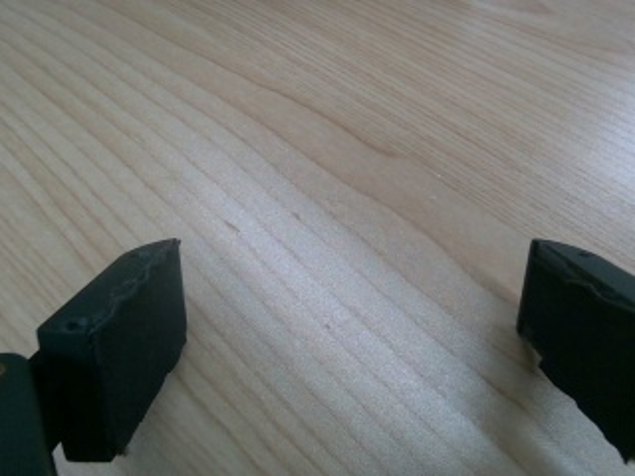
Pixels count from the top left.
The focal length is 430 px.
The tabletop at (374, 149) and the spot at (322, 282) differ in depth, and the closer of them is the spot at (322, 282).
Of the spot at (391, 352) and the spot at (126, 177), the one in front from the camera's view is the spot at (391, 352).
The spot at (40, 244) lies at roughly 11.5 centimeters from the camera.
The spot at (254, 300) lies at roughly 10.8 centimeters from the camera.
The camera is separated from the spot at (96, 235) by 11.7 centimeters.
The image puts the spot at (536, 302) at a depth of 8.4 centimeters.
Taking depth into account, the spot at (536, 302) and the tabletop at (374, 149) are 6.6 centimeters apart.
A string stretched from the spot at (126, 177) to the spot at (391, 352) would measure 8.9 centimeters.
